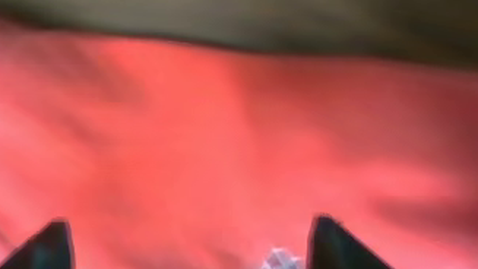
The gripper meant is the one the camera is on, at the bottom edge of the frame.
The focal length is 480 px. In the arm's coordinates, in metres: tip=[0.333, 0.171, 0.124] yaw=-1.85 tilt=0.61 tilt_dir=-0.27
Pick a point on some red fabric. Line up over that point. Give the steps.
Red fabric: at (186, 145)
Spot straight below the gripper: (188, 206)
Gap right in the picture ≈ -0.001 m
Gap up in the picture ≈ 0.029 m
Picture right, in the arm's axes = (cos(yaw), sin(yaw)) = (cos(-1.85), sin(-1.85)) = (-0.276, -0.961)
Picture up, in the arm's axes = (-sin(yaw), cos(yaw)) = (0.961, -0.276)
Move = gap right × picture right + gap up × picture up = -0.001 × (-0.276, -0.961) + 0.029 × (0.961, -0.276) = (0.028, -0.007) m
New position = tip + move = (0.333, 0.171) + (0.028, -0.007) = (0.361, 0.164) m
Length of the move = √(0.028² + (-0.007)²) = 0.029 m
Already lined up (within 0.02 m)? 0.029 ≥ 0.02, so no
